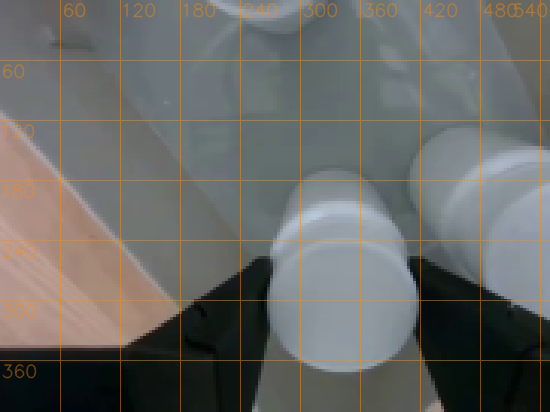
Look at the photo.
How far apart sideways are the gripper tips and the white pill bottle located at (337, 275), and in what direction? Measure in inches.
0.1 in to the left
